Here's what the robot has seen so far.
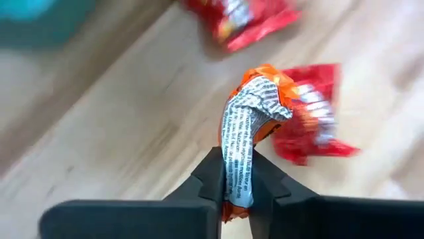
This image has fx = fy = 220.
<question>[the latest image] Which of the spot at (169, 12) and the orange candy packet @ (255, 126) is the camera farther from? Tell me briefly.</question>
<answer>Probably the spot at (169, 12).</answer>
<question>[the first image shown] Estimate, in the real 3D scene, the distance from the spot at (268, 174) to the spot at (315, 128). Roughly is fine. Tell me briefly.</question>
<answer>Approximately 8 cm.</answer>
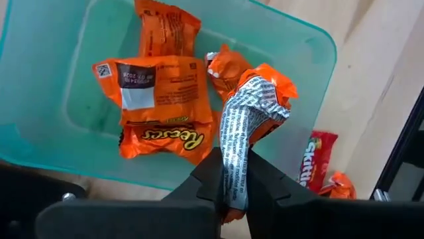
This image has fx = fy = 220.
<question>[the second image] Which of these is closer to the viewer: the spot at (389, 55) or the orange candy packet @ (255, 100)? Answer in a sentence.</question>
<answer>Pretty sure it's the orange candy packet @ (255, 100).</answer>
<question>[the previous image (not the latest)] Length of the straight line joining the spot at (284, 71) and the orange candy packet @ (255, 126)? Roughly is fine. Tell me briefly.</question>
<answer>Around 8 cm, point to point.</answer>
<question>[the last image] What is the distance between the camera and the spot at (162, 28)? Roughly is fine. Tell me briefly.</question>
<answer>Roughly 15 cm from the viewpoint.</answer>
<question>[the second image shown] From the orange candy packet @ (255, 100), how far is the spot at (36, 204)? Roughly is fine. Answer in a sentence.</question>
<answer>The distance is about 18 cm.</answer>
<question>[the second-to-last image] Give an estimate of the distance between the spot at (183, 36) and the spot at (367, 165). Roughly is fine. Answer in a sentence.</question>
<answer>It comes to 18 cm.</answer>
